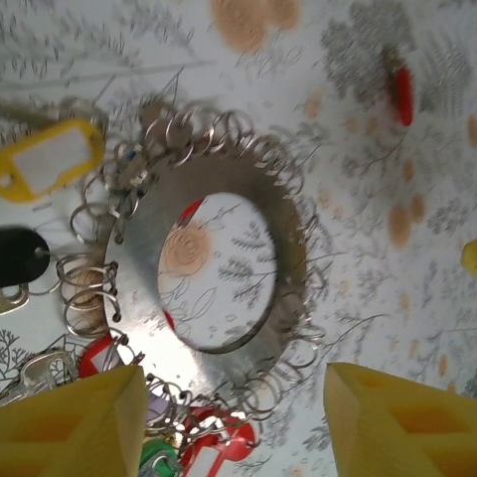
Prompt: If you walked around to the far side and faced the camera, would the lone red key seen at (401, 94) be on your right or left relative to the yellow tag seen at (42, 160)? Format: JSON
Response: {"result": "left"}

Prompt: Setting something down next to the lone red key seen at (401, 94) but not between the yellow tag seen at (42, 160) and the lone red key seen at (401, 94), which side of the lone red key seen at (401, 94) should it go, right or left? Format: JSON
Response: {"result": "right"}

